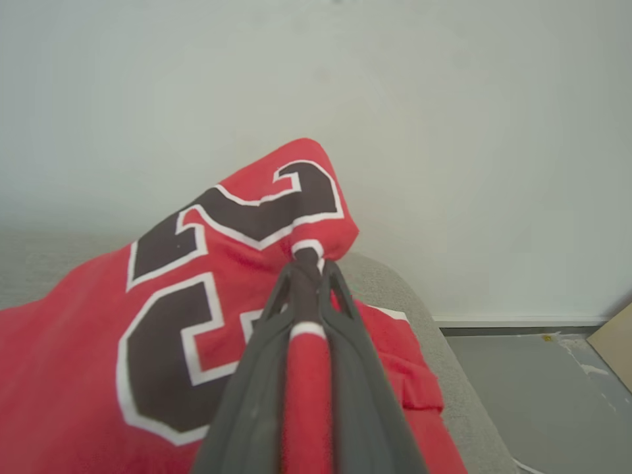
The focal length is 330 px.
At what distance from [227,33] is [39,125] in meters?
0.218

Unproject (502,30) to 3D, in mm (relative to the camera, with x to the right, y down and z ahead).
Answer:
(201, -223, 356)

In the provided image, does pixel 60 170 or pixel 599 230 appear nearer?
pixel 60 170

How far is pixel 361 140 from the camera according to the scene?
412mm

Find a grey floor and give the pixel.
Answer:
(557, 395)

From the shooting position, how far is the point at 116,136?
1.184 ft

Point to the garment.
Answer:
[51,381]

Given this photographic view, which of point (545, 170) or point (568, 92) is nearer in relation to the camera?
point (568, 92)

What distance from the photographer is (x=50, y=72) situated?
316mm

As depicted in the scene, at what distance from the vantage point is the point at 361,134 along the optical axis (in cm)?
40.7

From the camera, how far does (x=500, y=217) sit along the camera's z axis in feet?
1.708

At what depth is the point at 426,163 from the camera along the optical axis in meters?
0.445

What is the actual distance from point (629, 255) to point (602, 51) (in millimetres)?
480

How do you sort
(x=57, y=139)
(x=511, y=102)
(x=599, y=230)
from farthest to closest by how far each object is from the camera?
1. (x=599, y=230)
2. (x=511, y=102)
3. (x=57, y=139)

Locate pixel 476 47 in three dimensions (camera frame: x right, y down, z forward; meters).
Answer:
(0.176, -0.208, 0.364)

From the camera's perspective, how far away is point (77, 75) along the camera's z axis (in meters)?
0.322

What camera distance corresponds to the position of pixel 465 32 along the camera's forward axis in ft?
1.159

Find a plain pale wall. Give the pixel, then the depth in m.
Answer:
(491, 119), 0.418 m

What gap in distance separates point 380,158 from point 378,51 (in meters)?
0.122

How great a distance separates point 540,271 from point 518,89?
0.388 meters
